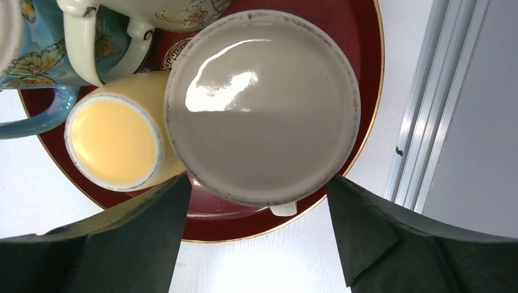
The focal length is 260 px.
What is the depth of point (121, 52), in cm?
20.6
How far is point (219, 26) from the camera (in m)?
0.103
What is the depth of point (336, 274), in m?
0.283
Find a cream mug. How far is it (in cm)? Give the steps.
Position in the image: (121, 152)
Edge pixels: (112, 81), (130, 190)
Size in the image = √((130 − 112)² + (190 − 81)²) = 110 px
True size ≈ 6.3 cm
Depth = focal length × true size ÷ size in the image = 260 × 6.3 ÷ 110 = 14.9 cm
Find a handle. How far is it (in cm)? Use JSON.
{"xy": [31, 126], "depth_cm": 20.3}
